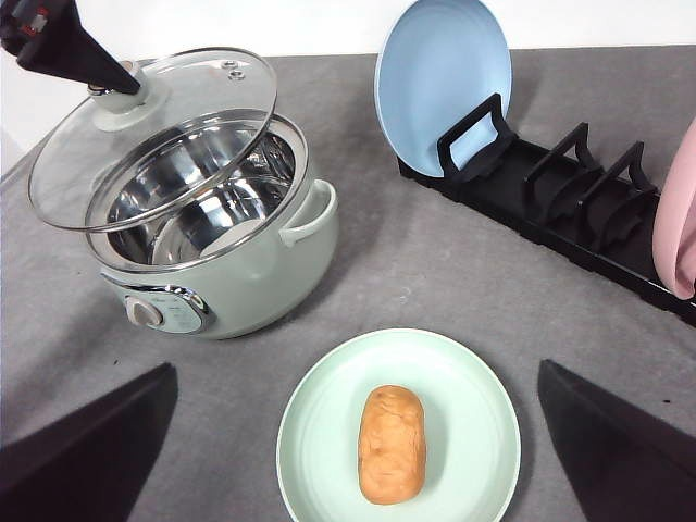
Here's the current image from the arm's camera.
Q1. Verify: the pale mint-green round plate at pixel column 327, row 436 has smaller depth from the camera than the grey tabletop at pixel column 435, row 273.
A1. Yes.

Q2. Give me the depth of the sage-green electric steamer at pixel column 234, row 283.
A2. 45.3 cm.

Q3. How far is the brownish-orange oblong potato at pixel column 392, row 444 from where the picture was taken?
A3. 37.2 cm.

